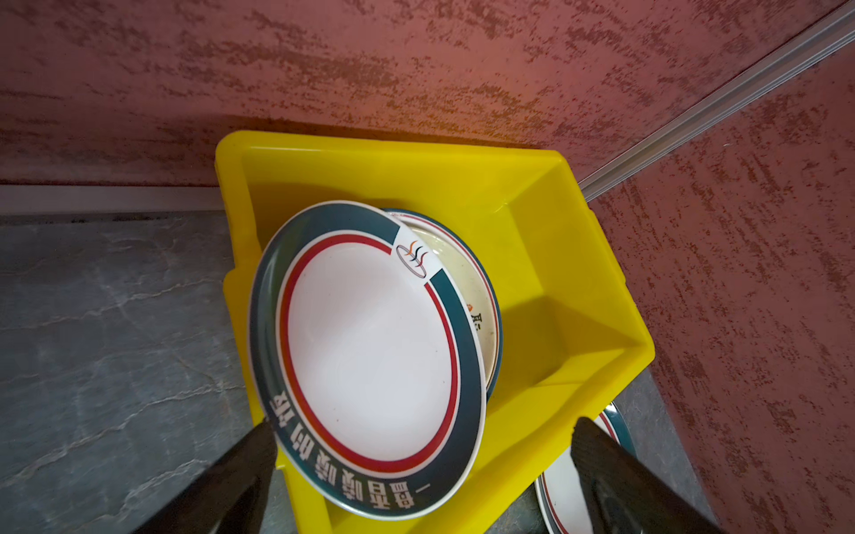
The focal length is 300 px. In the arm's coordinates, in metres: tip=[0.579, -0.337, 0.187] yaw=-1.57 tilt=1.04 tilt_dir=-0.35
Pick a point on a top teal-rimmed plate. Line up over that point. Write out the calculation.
Top teal-rimmed plate: pixel (370, 356)
Going straight down, the gripper lands at: (349, 433)
Offset right in the picture ≈ 0.012 m
Offset up in the picture ≈ 0.039 m
Picture right, in the arm's axes = (cos(yaw), sin(yaw)) = (cos(-1.57), sin(-1.57)) = (0.001, -1.000)
Picture up, in the arm's axes = (-sin(yaw), cos(yaw)) = (1.000, 0.001)
Move = offset right * picture right + offset up * picture up = 0.012 * (0.001, -1.000) + 0.039 * (1.000, 0.001) = (0.039, -0.012) m
Goal = tip + move = (0.579, -0.337) + (0.039, -0.012) = (0.618, -0.349) m
Distance to move = sqrt(0.039^2 + (-0.012)^2) = 0.041 m
Lined up before the move (within 0.02 m)? 0.041 >= 0.02, so no
